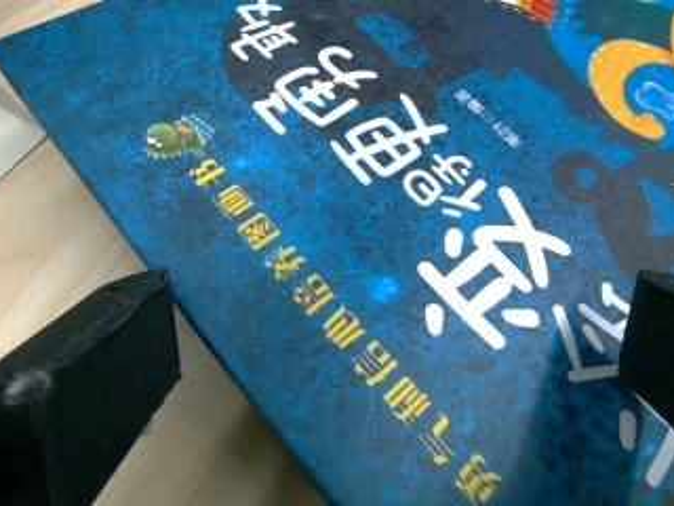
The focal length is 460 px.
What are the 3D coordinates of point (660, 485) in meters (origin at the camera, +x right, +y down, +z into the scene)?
(0.058, 0.042, 0.078)

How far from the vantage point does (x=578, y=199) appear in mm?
105

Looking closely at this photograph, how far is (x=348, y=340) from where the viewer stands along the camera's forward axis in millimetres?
85

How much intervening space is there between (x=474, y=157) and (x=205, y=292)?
0.229 feet

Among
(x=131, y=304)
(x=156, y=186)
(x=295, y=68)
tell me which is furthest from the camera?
(x=295, y=68)

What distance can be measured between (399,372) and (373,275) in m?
0.020

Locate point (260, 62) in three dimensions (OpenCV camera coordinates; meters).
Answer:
(-0.020, -0.051, 0.122)

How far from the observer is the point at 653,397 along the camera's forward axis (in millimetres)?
77

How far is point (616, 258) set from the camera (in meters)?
0.098

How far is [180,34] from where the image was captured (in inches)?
4.92

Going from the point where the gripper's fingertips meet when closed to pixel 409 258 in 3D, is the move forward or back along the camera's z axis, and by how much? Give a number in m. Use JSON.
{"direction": "back", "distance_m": 0.019}

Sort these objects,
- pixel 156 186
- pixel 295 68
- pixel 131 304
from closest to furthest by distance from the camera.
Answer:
1. pixel 131 304
2. pixel 156 186
3. pixel 295 68

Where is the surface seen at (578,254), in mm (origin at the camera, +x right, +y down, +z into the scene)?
(53, 0, 98)

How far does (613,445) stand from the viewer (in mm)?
80

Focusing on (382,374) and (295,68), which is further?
(295,68)

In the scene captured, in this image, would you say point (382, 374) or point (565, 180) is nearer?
point (382, 374)

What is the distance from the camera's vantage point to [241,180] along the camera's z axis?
10.0 cm

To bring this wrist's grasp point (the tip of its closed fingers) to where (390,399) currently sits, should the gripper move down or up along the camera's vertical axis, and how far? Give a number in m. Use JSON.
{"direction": "down", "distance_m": 0.018}

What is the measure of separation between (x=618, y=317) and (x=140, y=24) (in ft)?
0.456

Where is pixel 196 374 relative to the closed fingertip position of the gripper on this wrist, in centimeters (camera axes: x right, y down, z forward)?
(-5.2, 2.5, 1.1)

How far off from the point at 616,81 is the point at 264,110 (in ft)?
0.368

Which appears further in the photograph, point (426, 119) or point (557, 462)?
point (426, 119)

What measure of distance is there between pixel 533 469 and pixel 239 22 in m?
0.133

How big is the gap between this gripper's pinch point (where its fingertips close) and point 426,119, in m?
0.043

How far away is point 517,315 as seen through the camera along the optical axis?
0.295 ft

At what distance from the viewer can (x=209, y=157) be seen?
0.103 m

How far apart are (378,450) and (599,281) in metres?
0.059
